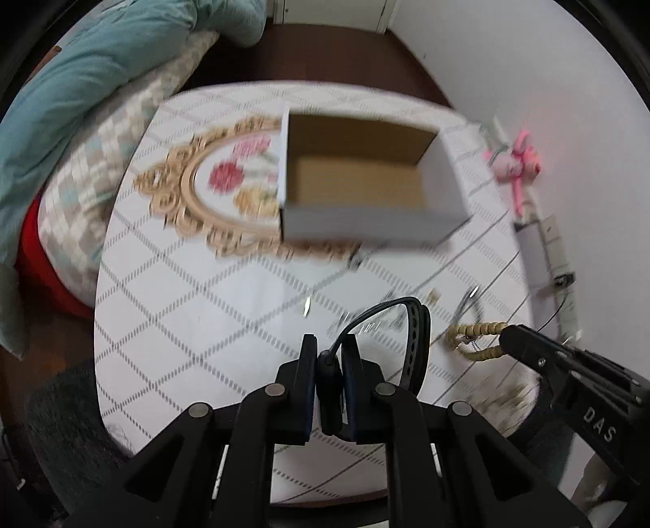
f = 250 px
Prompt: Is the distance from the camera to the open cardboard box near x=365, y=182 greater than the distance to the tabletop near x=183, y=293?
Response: Yes

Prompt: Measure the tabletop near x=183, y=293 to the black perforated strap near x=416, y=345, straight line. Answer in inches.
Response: It's about 8.3 in.

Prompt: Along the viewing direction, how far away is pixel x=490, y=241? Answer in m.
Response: Maybe 0.289 m.

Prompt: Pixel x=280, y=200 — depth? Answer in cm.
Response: Somewhere near 17.8 cm.

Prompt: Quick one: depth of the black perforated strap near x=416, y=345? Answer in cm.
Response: About 12.3 cm.

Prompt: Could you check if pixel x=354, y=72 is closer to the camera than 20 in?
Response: No

